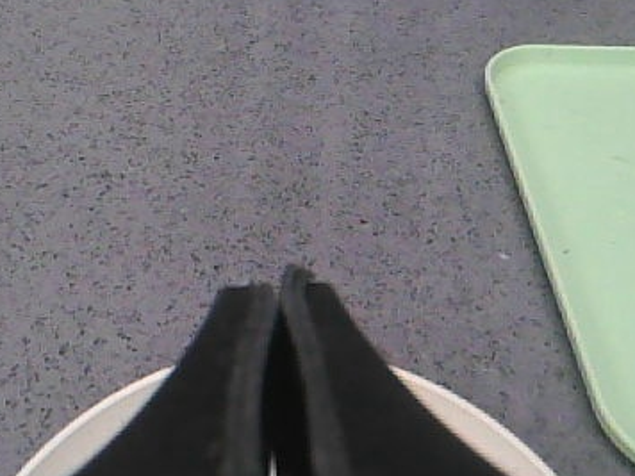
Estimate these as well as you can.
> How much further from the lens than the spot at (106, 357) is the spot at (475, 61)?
Approximately 6.2 inches.
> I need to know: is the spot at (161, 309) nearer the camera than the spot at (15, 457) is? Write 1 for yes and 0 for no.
0
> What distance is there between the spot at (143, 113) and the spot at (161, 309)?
Approximately 5.1 inches.
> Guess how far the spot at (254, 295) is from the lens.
Approximately 4.6 inches.
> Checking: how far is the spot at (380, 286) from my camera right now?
Approximately 14.9 inches.
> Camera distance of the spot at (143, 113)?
Approximately 17.6 inches.
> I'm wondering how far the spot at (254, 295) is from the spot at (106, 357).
Approximately 9.6 inches.
